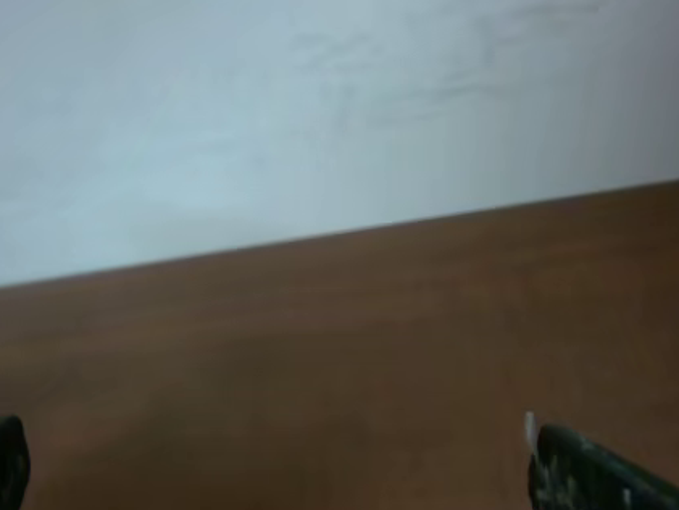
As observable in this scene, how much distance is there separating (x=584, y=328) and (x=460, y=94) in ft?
0.78

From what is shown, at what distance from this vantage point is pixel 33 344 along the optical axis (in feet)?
1.68

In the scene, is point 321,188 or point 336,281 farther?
point 321,188

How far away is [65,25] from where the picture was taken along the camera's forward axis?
45.7cm

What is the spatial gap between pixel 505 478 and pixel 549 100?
352mm

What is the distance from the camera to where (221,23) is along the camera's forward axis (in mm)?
465

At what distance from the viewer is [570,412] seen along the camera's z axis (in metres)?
0.36

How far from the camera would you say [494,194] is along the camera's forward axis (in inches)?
22.49

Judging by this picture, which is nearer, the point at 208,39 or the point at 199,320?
the point at 208,39

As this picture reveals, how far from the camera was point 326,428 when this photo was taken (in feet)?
1.25

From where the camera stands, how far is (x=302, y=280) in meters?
0.53

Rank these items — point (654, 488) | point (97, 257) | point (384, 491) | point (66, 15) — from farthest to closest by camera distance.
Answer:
point (97, 257), point (66, 15), point (384, 491), point (654, 488)

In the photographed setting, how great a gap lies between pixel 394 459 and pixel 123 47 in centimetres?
42.4

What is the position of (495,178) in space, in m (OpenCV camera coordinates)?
(0.160, -0.079, 0.560)

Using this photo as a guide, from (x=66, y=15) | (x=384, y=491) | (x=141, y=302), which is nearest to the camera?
(x=384, y=491)

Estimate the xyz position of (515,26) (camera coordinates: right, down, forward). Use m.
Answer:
(0.154, -0.202, 0.479)

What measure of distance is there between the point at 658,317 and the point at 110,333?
1.580 feet

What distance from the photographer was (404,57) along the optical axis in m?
0.49

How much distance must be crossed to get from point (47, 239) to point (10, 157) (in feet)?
0.34

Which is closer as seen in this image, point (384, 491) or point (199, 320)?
point (384, 491)

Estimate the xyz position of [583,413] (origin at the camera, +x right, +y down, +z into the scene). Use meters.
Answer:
(0.159, 0.105, 0.362)

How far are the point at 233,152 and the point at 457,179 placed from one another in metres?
0.23

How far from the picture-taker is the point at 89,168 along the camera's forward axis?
0.54 metres
